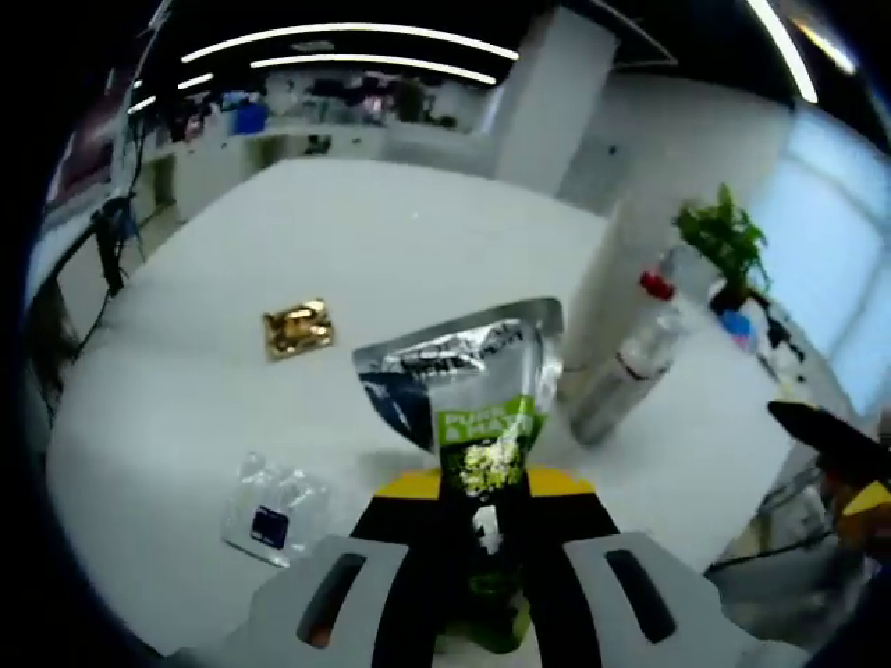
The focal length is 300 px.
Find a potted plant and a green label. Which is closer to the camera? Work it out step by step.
Potted plant: at (706, 221), depth ≈ 65.1 cm
Green label: at (511, 416), depth ≈ 10.6 cm
Comparison: 10.6 < 65.1
Closer: green label
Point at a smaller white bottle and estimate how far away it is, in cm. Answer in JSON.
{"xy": [642, 361], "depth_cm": 17.0}
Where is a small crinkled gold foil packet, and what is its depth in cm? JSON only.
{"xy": [301, 327], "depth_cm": 22.9}
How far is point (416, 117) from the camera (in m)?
2.984
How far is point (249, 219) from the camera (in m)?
0.351
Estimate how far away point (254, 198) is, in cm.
41.9
